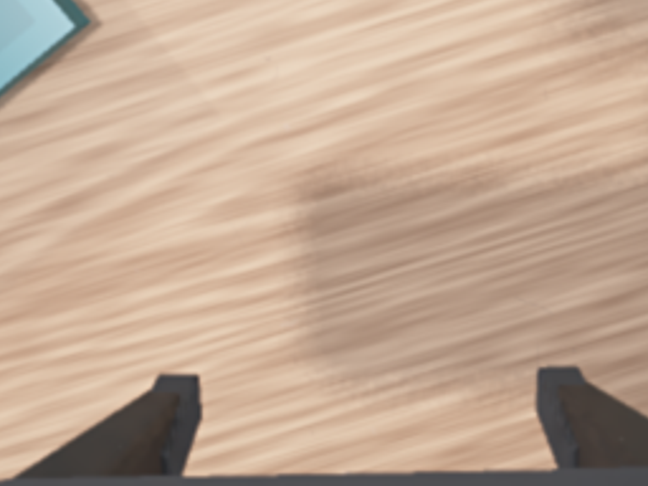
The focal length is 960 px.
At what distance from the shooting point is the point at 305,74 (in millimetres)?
271

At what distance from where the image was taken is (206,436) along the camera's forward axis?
0.303 metres

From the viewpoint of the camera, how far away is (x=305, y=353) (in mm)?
295

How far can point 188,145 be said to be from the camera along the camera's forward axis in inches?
10.92

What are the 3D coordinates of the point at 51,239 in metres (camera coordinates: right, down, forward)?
(-0.079, -0.001, 0.285)

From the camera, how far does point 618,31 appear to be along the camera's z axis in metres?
0.267

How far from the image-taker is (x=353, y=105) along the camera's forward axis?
10.78 inches

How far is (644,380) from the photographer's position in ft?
0.976

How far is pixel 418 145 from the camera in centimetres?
27.7

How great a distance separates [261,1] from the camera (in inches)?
10.46
